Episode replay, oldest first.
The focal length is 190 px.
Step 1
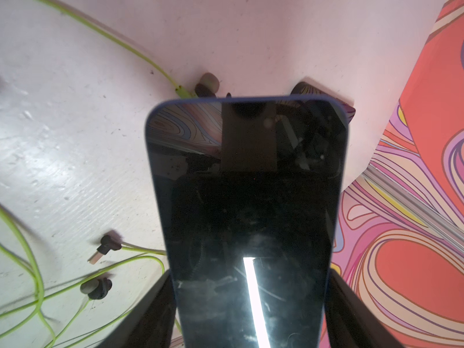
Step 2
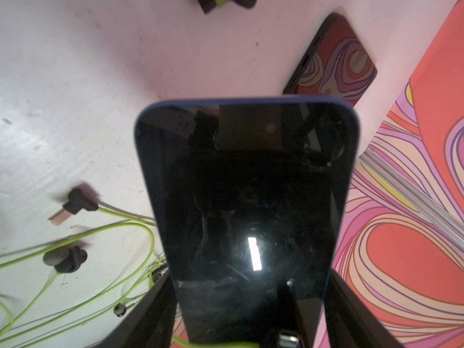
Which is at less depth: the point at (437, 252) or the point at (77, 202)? The nearer one is the point at (77, 202).
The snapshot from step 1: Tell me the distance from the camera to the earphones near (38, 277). Close to 134 mm.
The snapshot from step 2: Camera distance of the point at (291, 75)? The point at (291, 75) sits about 157 mm away.
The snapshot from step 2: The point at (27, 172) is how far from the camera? Around 100 mm.
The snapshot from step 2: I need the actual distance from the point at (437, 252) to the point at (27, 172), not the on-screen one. It's about 793 mm.
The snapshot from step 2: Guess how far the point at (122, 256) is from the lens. Maybe 197 mm.
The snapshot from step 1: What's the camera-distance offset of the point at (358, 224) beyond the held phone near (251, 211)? Just about 518 mm.
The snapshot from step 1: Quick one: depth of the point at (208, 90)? Around 122 mm.
